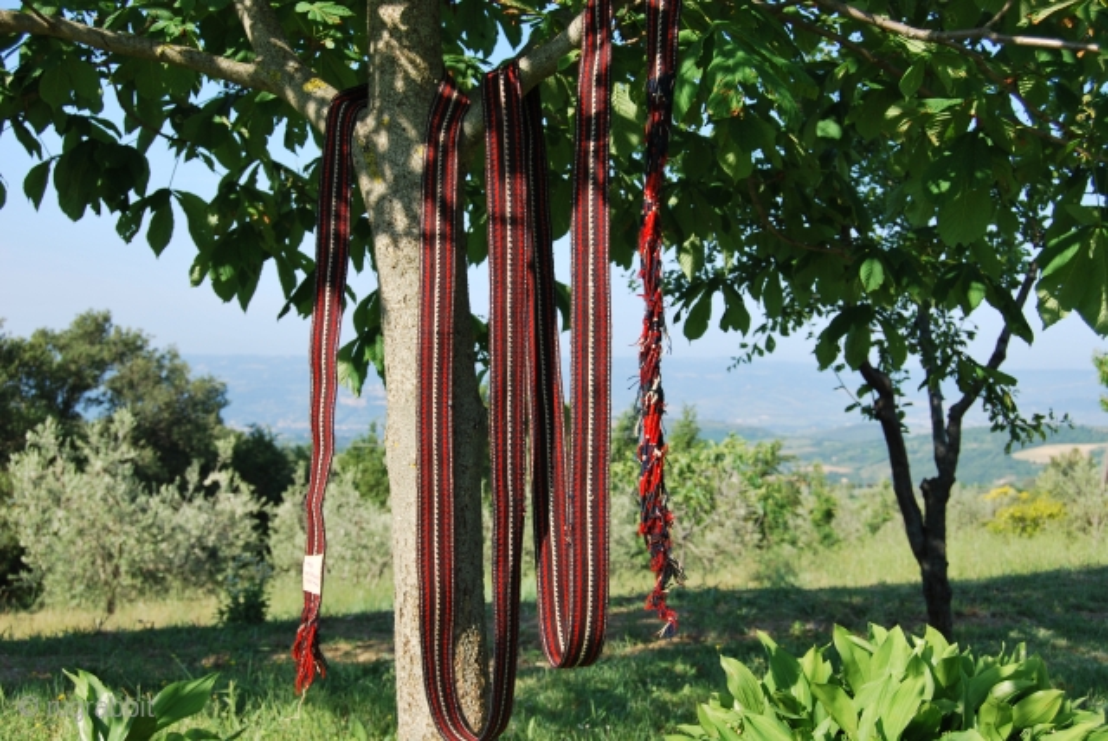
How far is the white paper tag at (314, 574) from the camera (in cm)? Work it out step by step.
Edge pixels: (315, 554), (313, 594)
Physical size ≈ 9.6 cm
Size in the image = sqrt((315 - 313)^2 + (594 - 554)^2) = 40 px
Focal length ≈ 990 px
Distance from the camera = focal length * physical size / size in the image = 990 * 9.6 / 40 = 237.6 cm
